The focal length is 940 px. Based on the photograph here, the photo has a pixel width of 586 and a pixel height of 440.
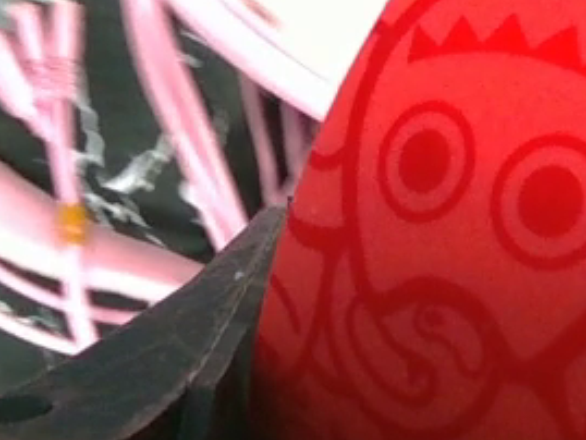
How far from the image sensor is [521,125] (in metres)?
0.072

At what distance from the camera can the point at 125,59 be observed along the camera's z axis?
347mm

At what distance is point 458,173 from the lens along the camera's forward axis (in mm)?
75

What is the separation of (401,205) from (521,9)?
19 millimetres

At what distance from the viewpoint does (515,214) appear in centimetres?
7.1

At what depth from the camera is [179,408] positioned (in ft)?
0.273

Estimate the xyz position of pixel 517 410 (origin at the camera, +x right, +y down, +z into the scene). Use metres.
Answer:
(0.017, 0.014, 0.071)

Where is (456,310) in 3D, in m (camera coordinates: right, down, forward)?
(0.013, 0.007, 0.074)

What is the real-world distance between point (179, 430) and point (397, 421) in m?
0.018

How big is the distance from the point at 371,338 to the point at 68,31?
282 millimetres

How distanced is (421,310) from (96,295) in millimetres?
258

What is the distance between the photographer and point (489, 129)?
73mm

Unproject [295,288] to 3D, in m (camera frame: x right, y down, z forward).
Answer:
(0.001, 0.006, 0.088)

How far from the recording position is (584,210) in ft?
0.221

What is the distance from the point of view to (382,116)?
0.081 metres

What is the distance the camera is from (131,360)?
95 millimetres

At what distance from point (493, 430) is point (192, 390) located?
0.090 feet
